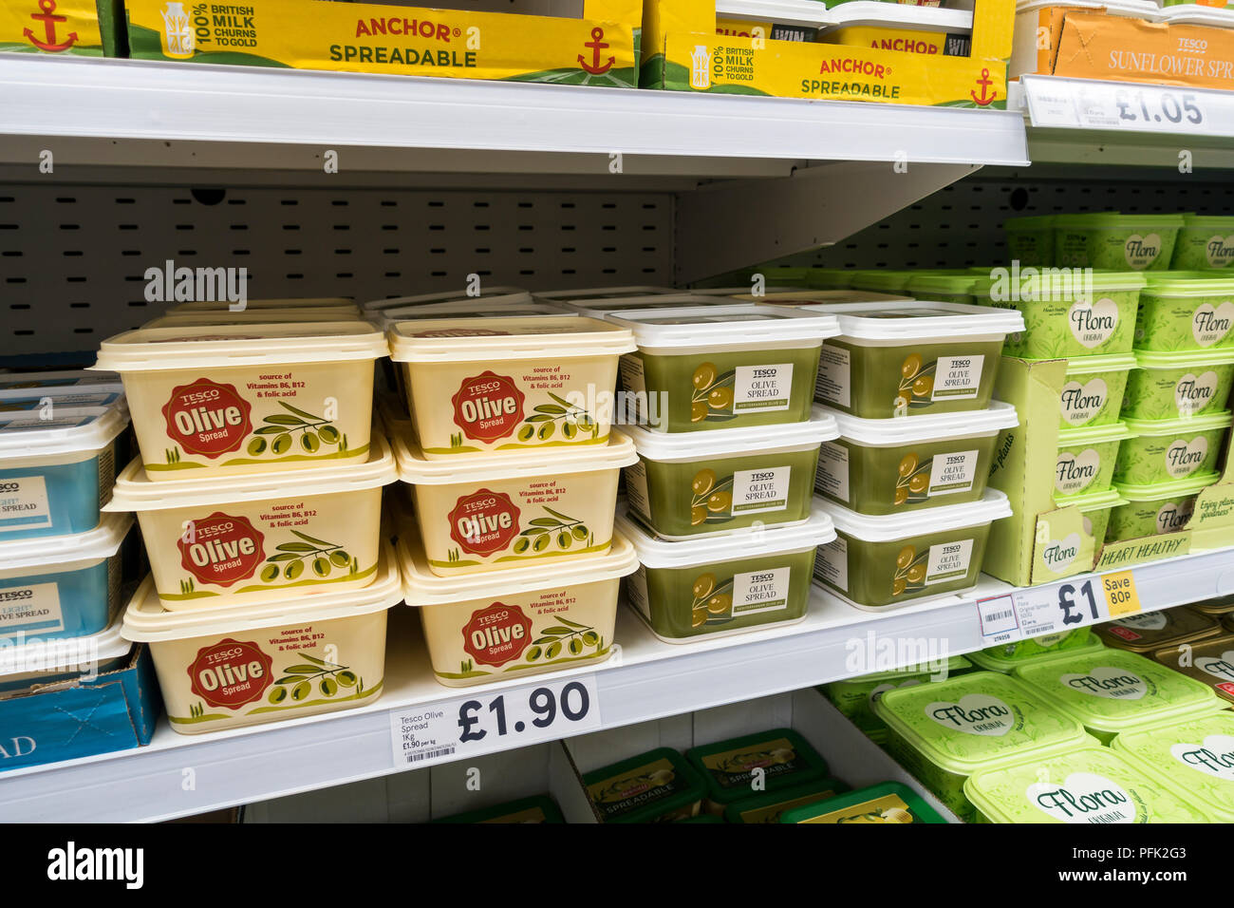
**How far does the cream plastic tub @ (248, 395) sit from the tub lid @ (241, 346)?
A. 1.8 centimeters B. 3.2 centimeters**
B. 3.2 centimeters

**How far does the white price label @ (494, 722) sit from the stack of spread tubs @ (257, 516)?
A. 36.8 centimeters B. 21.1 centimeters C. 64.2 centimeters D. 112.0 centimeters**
B. 21.1 centimeters

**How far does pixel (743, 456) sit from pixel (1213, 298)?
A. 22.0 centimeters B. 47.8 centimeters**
B. 47.8 centimeters

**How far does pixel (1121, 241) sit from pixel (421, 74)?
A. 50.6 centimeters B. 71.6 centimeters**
B. 71.6 centimeters

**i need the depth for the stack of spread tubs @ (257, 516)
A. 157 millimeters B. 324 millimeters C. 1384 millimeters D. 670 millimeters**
D. 670 millimeters

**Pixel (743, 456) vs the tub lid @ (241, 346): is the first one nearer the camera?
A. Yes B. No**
B. No

